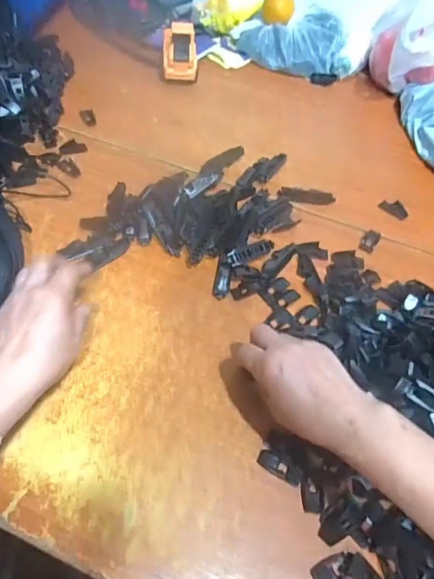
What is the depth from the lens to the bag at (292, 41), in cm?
79.9
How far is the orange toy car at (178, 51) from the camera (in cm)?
73.2
